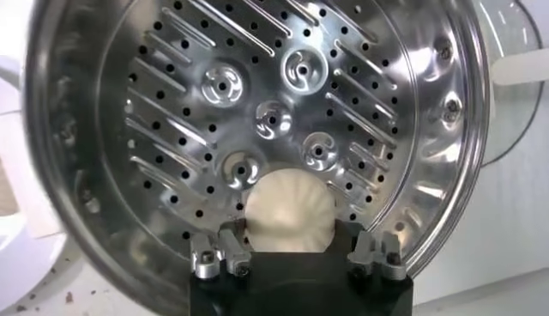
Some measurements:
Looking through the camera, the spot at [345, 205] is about 27 cm away.
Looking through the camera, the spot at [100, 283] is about 37 cm away.
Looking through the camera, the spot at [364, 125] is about 27 cm away.
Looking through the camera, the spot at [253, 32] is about 24 cm away.
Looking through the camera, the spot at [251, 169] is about 25 cm away.
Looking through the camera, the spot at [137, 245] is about 20 cm away.
